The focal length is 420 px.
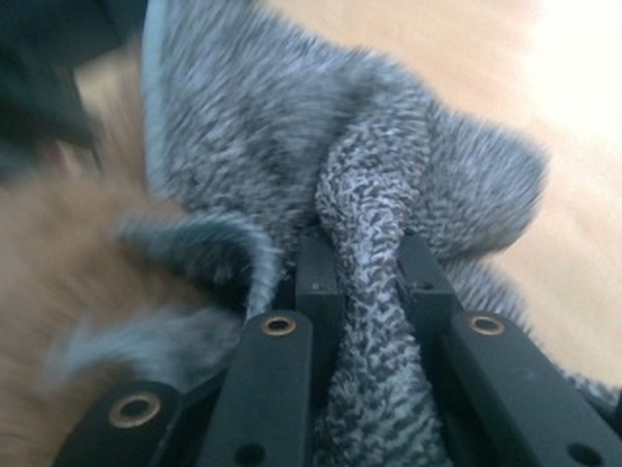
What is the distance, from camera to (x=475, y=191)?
112 millimetres

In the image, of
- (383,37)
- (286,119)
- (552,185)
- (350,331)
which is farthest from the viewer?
(383,37)

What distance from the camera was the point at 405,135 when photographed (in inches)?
3.79

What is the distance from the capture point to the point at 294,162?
0.106 m

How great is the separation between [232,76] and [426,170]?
5.6 centimetres

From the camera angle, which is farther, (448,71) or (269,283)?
(448,71)

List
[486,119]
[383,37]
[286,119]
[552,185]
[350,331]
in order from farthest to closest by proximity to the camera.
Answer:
[383,37] → [486,119] → [552,185] → [286,119] → [350,331]

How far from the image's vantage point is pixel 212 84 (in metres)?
0.111

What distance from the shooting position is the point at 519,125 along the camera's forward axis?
1.037ft

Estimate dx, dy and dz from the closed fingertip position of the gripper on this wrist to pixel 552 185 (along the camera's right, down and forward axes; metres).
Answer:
(0.151, -0.038, 0.166)

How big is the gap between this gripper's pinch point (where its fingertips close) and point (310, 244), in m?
0.022

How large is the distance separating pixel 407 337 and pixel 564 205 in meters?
0.244

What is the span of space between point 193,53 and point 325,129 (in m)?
0.042

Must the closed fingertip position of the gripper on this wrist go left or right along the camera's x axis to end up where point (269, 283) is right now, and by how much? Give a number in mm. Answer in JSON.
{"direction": "left", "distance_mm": 20}

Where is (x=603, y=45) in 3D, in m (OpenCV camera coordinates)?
(0.257, -0.165, 0.363)

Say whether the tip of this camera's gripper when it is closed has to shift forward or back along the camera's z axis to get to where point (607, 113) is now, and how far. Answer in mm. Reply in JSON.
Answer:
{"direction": "forward", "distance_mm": 201}

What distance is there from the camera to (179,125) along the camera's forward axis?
0.362 ft

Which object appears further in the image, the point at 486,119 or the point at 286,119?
the point at 486,119

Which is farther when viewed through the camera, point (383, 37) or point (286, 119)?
point (383, 37)

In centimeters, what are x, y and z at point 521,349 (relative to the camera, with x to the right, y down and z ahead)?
(3.2, 1.8, 6.4)

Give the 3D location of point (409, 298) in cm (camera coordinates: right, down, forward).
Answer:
(1.8, 1.2, 7.7)

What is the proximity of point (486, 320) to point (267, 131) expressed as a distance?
6.8cm

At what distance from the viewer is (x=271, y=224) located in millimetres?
104

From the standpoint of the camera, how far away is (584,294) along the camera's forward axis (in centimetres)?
23.0

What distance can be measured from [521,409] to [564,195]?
0.265 m

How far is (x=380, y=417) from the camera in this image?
6.8 centimetres

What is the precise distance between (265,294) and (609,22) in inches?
18.10
